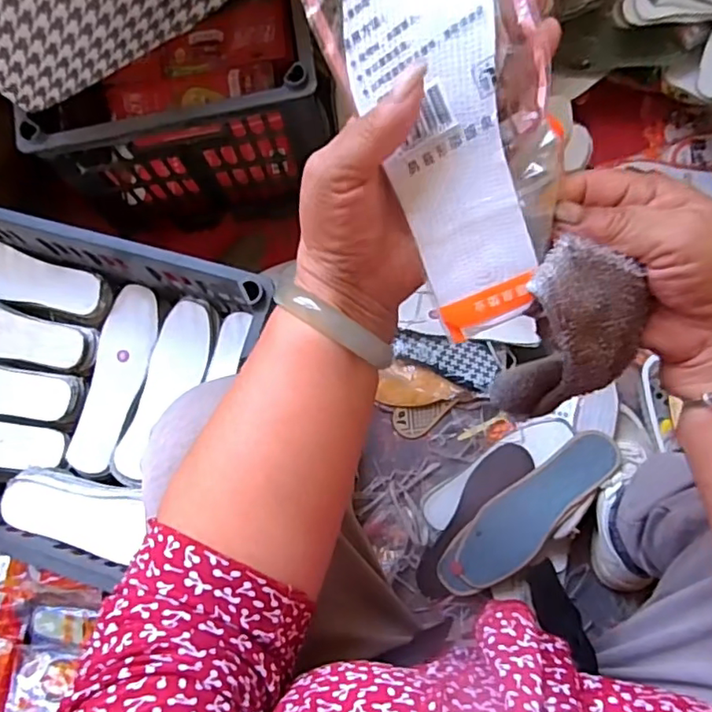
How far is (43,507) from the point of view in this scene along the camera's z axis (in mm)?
590

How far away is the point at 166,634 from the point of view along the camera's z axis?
249mm

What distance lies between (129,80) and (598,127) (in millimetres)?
692

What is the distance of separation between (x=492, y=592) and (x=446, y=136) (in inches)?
25.78

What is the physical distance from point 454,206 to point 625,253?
0.082m

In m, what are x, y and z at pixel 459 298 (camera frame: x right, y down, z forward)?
(0.050, -0.026, 0.296)

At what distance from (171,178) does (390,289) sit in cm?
58.2

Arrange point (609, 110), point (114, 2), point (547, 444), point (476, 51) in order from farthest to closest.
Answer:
point (609, 110) → point (547, 444) → point (114, 2) → point (476, 51)

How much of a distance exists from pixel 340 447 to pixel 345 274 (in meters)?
0.088

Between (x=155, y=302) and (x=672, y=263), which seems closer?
(x=672, y=263)

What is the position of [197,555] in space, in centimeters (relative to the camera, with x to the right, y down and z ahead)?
(-8.0, 10.1, 27.1)

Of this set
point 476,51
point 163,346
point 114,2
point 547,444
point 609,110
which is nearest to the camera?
point 476,51

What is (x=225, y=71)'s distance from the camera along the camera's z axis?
2.846 feet

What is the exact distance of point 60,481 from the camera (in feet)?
1.994

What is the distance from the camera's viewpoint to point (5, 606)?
0.754 meters

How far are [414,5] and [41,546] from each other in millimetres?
582

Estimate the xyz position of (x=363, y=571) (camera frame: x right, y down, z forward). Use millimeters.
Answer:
(4, 164, 415)

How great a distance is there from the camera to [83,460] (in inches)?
26.51

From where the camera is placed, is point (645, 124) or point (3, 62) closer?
point (3, 62)

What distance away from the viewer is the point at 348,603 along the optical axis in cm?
40.2

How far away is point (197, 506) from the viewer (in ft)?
0.922

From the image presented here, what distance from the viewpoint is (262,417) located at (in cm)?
28.7

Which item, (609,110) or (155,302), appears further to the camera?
(609,110)
